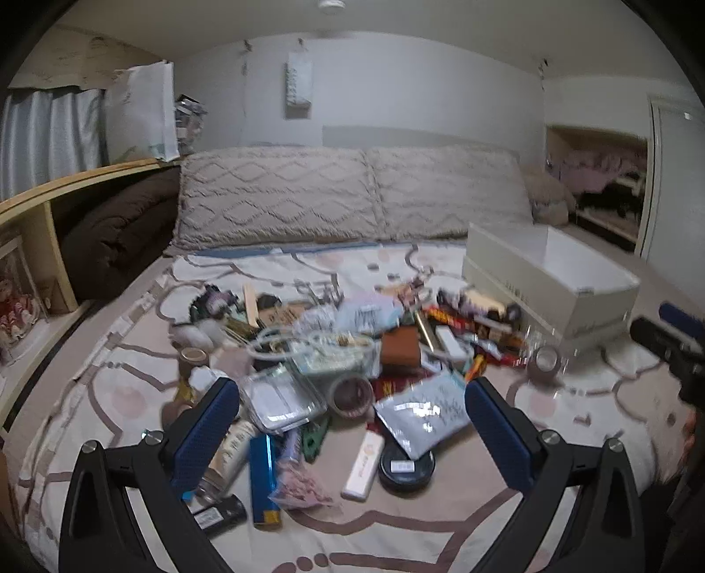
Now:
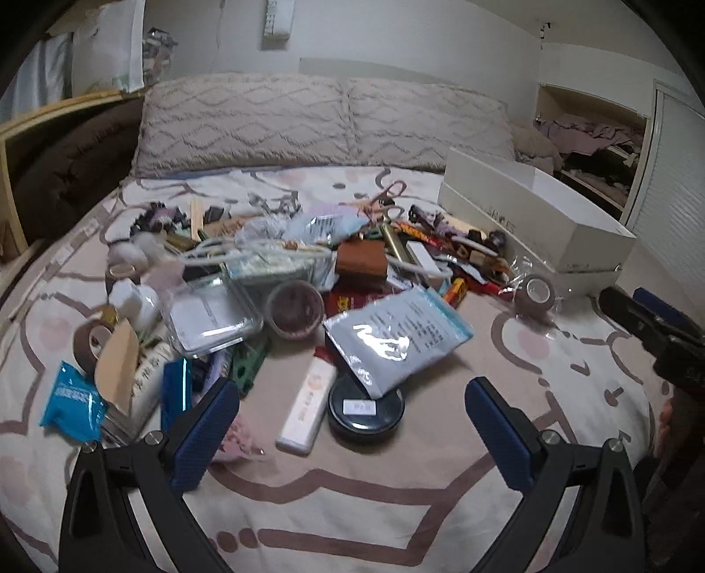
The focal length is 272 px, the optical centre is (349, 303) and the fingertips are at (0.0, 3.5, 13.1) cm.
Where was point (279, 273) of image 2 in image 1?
[338, 369]
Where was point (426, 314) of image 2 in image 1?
[451, 394]
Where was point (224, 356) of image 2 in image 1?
[296, 431]
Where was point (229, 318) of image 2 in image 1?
[298, 402]
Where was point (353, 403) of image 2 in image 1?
[397, 463]
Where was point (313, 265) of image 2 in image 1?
[362, 359]
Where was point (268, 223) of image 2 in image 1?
[319, 317]
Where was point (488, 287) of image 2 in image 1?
[504, 361]
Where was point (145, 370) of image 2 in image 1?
[232, 442]
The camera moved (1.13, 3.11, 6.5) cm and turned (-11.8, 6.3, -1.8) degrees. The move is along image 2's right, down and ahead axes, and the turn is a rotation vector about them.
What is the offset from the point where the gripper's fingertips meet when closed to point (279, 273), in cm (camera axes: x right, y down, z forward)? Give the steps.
Same point in image 1: (338, 369)
Lens distortion: too large to triangulate
Depth by eye ≈ 19.1 cm
Right of the camera ≈ -5.1 cm
Down from the camera ≈ -2.2 cm
Offset = (right, down, depth) - fingertips = (-5.1, -2.2, 19.1) - (0.0, 3.5, 13.1) = (-5.1, -5.7, 6.0) cm
Between the fingers? no
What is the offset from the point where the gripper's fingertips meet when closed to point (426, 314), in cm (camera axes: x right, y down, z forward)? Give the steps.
Same point in image 1: (451, 394)
Lens distortion: too large to triangulate
Depth by eye ≈ 20.0 cm
Right of the camera = (x - centre x) * depth / focal length = (426 - 349) * 20.0 / 272 = 5.7 cm
Down from the camera = (y - centre y) * depth / focal length = (314 - 303) * 20.0 / 272 = 0.8 cm
Offset = (right, down, depth) - fingertips = (5.7, 0.8, 20.0) - (0.0, 3.5, 13.1) = (5.7, -2.7, 6.9) cm
Between the fingers? no
